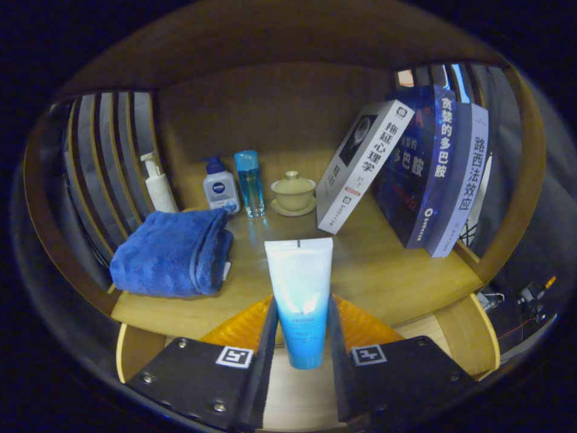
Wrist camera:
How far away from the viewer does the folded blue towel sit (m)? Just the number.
0.200
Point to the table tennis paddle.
Not in this picture.
